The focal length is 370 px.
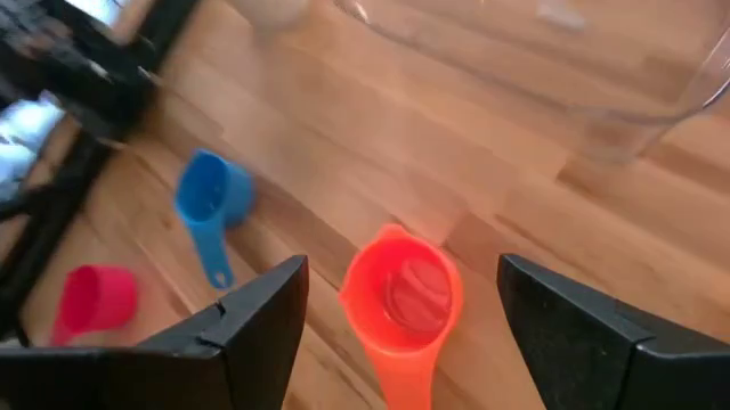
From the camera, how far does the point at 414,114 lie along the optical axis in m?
0.34

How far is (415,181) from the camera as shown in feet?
1.08

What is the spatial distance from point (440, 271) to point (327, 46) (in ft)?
0.88

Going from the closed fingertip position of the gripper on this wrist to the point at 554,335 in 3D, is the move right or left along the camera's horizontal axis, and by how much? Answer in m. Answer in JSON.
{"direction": "right", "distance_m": 0.029}

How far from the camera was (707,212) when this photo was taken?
241mm

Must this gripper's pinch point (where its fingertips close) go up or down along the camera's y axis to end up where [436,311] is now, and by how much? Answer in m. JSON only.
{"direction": "down", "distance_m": 0.067}

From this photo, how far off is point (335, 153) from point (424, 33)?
143mm

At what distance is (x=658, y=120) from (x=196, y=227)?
401mm

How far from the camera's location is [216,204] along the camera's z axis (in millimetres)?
423

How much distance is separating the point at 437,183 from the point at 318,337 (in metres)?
0.18

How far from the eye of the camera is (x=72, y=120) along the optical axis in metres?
0.57

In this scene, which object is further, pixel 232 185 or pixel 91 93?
pixel 91 93

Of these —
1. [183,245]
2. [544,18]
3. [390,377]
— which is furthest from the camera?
[183,245]

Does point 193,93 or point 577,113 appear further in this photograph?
point 193,93

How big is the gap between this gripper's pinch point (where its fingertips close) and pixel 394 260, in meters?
0.20

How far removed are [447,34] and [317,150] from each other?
0.17 meters

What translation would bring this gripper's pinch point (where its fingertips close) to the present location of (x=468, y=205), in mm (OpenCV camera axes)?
(69, -19, 198)

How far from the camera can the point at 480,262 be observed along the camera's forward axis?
29.5cm

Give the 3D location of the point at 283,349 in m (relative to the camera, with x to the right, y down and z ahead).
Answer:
(-0.020, 0.032, 0.084)

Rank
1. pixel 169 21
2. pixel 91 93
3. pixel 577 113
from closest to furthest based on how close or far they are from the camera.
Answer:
1. pixel 577 113
2. pixel 91 93
3. pixel 169 21

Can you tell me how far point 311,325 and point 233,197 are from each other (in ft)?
0.48

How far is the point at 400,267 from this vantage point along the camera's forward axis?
0.32m

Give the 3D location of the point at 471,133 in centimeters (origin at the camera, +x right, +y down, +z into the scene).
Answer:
(8.5, -6.3, 31.8)

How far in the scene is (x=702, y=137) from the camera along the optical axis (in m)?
0.25

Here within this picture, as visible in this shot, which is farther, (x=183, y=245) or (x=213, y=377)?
(x=183, y=245)

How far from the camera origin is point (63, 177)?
0.52m

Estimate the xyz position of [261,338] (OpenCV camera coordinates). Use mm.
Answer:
(-21, 25, 71)
